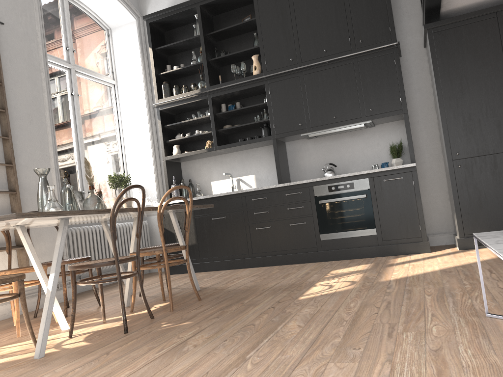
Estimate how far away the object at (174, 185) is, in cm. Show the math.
Endpoints: (173, 176), (174, 197)
Physical span ≈ 29.4 cm
Span in pixels = √((174 - 173)² + (197 - 176)²) = 21 px
Focal length ≈ 440 px
Depth = focal length · physical span / span in pixels = 440 · 29.4 / 21 = 616.0 cm
